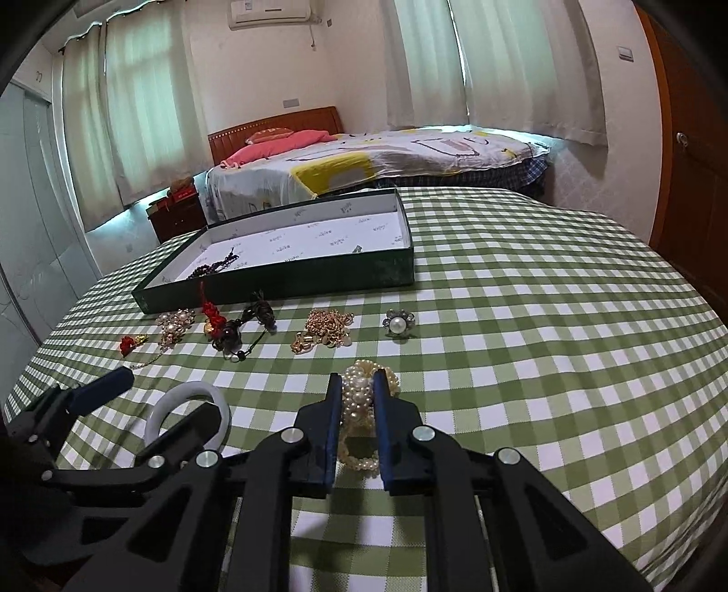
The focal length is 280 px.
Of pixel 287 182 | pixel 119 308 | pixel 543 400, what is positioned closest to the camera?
pixel 543 400

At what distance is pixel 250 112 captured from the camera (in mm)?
2029

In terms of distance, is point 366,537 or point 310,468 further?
point 366,537

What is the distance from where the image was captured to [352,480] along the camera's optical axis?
11.5cm

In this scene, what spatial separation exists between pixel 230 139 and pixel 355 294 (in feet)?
8.621

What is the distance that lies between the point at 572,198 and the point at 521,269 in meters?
1.518

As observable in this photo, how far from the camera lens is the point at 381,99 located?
1928 mm

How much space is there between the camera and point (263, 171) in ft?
2.357

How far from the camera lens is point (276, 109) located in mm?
2144

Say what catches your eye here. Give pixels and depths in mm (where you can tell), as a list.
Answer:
- worktop (523, 364): 149 mm
- pearl bracelet (364, 410)

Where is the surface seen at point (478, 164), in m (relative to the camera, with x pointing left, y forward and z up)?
(-0.464, 0.871, 0.561)

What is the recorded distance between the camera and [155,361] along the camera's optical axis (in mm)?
208

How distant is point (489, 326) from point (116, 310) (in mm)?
495

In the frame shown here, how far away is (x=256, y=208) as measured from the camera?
2.914ft

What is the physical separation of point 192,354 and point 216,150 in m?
2.571

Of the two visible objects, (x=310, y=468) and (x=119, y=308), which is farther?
(x=119, y=308)

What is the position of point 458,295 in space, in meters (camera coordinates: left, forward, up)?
(-0.083, 0.215, 0.014)

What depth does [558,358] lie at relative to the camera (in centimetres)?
14.4
